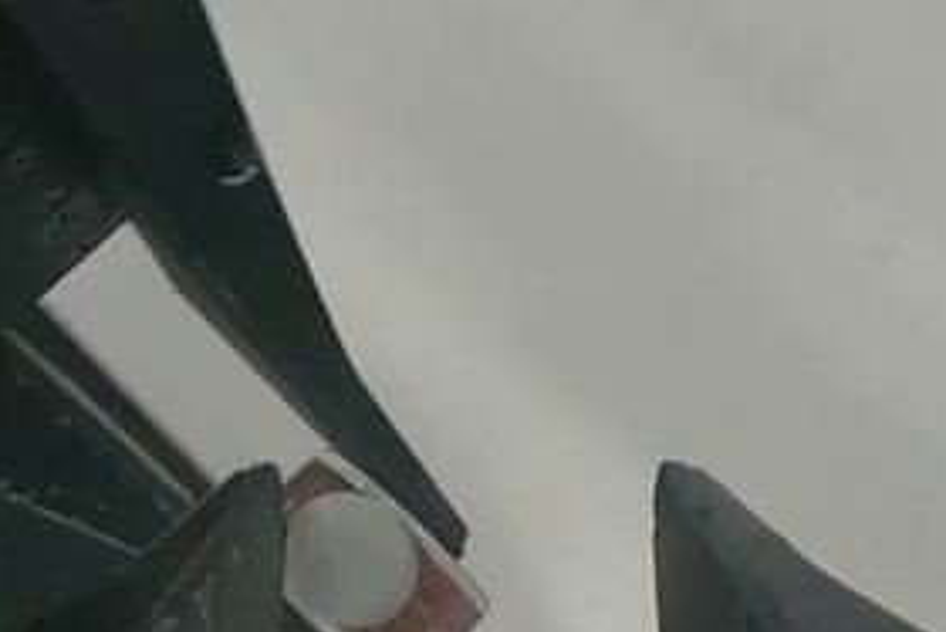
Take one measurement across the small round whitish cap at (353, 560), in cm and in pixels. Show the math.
True size ≈ 1.8 cm
Opposite edges: (353, 495), (353, 626)
Size in the image = 626 - 495 = 131 px
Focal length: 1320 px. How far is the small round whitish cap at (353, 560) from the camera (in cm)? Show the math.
Distance = focal length * true size / size in the image = 1320 * 1.8 / 131 = 18.1 cm
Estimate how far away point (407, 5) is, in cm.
52.9
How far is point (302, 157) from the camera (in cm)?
51.7
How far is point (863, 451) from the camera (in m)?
0.46
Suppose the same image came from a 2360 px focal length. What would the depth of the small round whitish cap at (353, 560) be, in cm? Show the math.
Distance = focal length * true size / size in the image = 2360 * 1.8 / 131 = 32.4 cm
